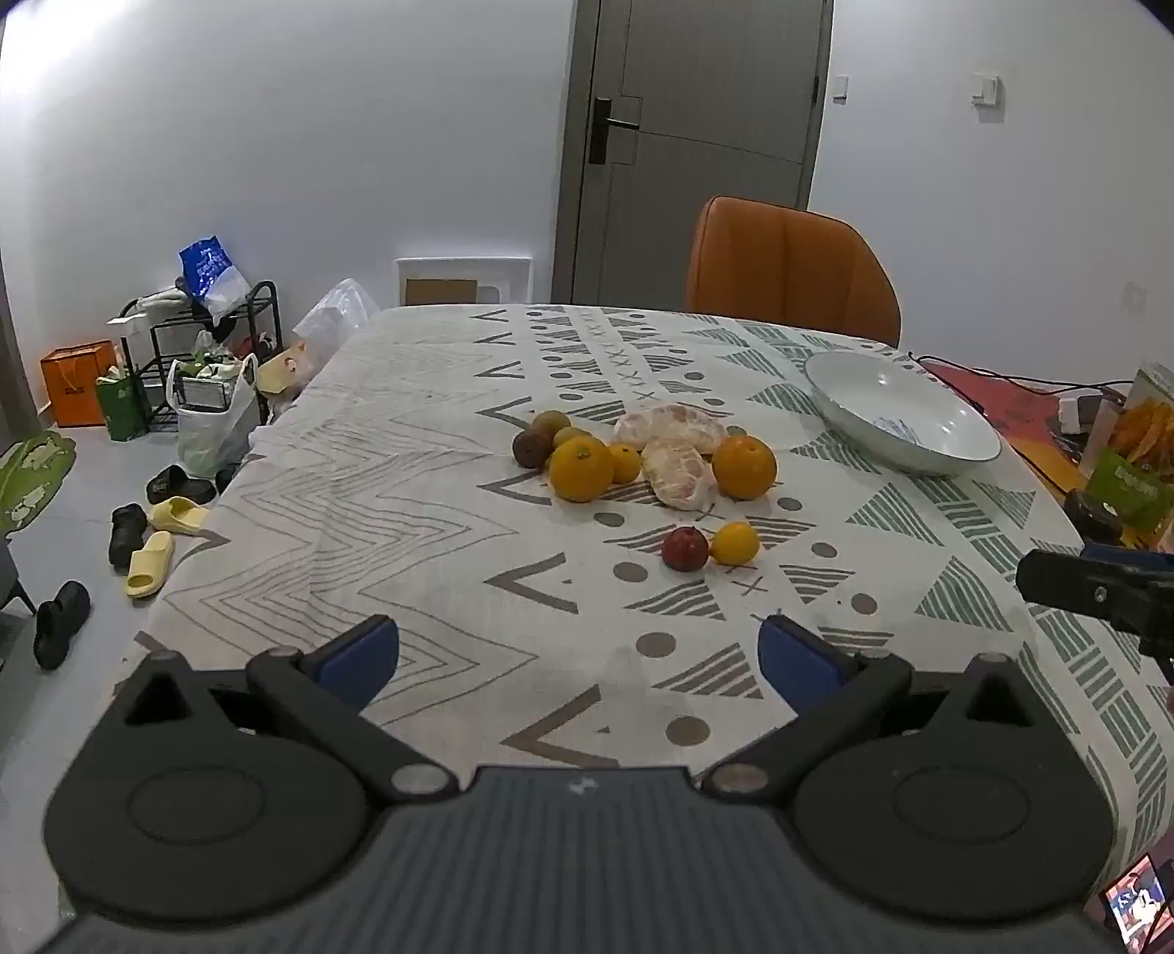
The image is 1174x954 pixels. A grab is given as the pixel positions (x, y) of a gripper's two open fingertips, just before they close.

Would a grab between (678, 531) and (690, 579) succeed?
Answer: Yes

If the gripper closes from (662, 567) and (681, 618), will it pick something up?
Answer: No

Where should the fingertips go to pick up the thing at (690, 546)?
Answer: [[679, 521], [709, 591]]

